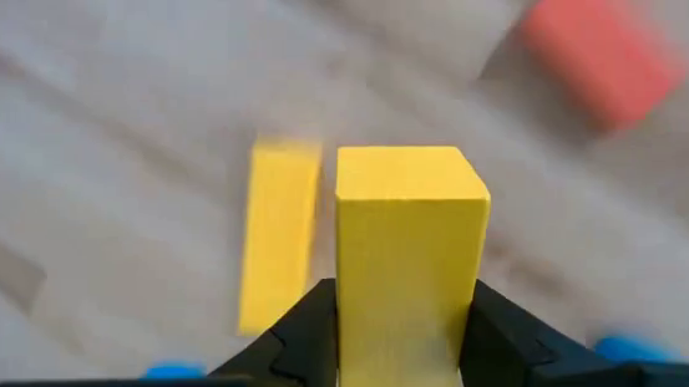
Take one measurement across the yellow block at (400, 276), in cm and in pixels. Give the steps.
Physical size ≈ 2.8 cm
Edge pixels: (337, 276), (476, 276)
Size in pixels = 476 − 337 = 139 px
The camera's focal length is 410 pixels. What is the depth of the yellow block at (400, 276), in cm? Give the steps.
Depth = focal length × physical size / size in pixels = 410 × 2.8 / 139 = 8.3 cm
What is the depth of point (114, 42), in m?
0.194
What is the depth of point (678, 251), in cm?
17.9
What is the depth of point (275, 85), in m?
0.188
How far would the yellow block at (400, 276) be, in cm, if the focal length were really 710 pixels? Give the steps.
Depth = focal length × physical size / size in pixels = 710 × 2.8 / 139 = 14.3 cm
